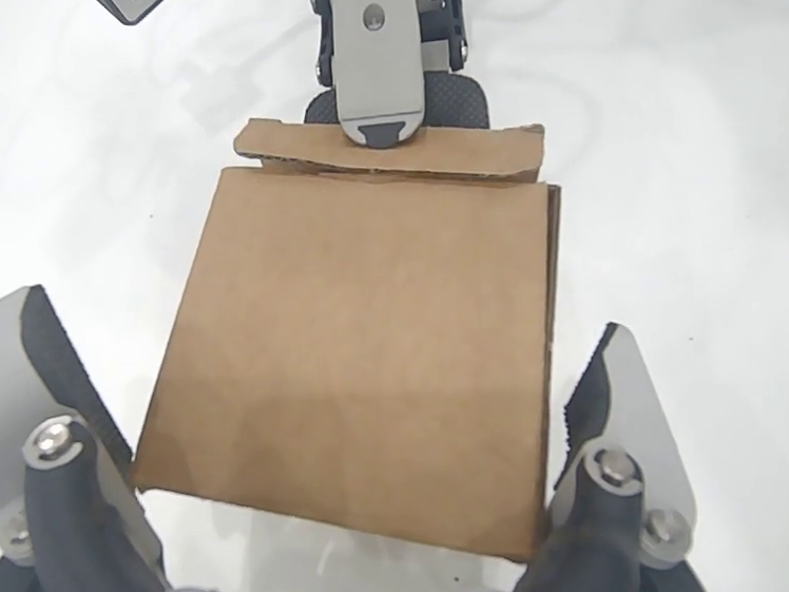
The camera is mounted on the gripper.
- width (the box at (357, 365)) (centimeters): 8.1
